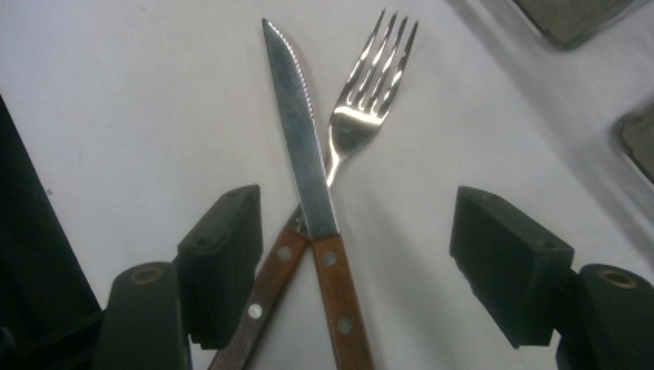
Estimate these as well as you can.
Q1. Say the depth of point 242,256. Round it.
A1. It's roughly 8 cm from the lens.

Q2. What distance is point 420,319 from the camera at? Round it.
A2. Its depth is about 14 cm.

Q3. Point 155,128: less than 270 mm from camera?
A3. Yes.

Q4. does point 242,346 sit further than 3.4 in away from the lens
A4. Yes.

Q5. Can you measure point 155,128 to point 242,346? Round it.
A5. Roughly 11 cm in a straight line.

